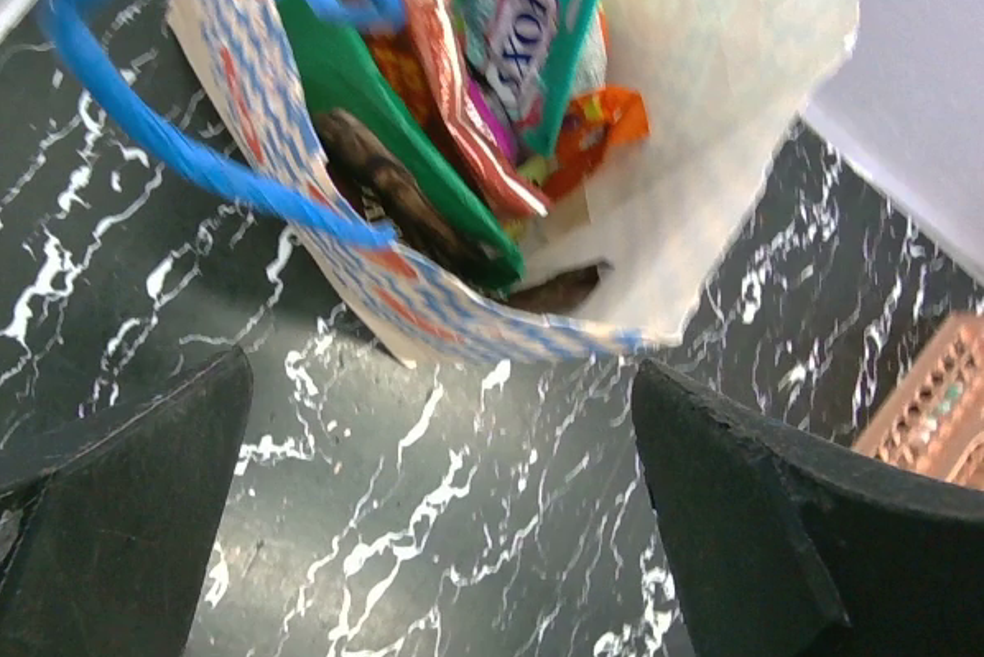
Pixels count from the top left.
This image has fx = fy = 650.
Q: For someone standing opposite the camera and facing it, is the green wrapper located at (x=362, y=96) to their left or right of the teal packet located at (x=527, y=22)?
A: right
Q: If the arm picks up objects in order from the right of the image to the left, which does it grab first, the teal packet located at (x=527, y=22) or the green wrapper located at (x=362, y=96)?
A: the teal packet
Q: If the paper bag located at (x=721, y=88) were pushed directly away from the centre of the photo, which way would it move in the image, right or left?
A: right
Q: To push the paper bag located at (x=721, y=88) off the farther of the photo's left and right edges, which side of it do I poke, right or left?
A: right
